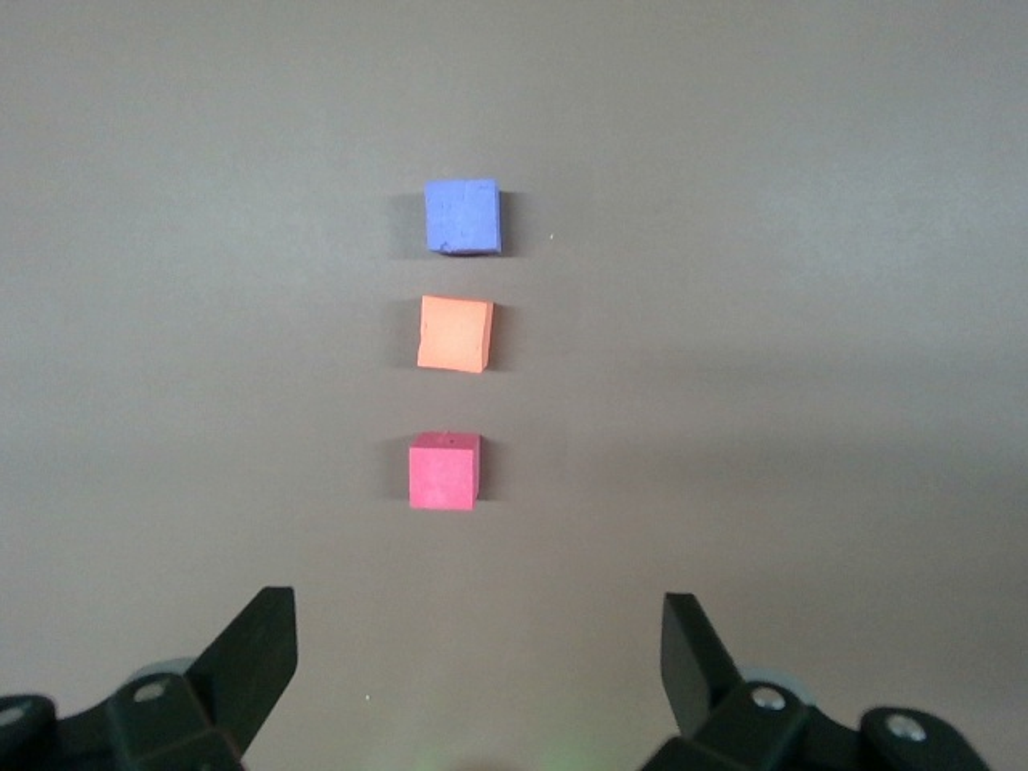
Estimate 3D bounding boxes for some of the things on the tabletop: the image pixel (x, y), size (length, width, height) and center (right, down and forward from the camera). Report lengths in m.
pink cube: [444, 466], [0.067, 0.064, 0.053], [-0.063, 0.080, 0.609] m

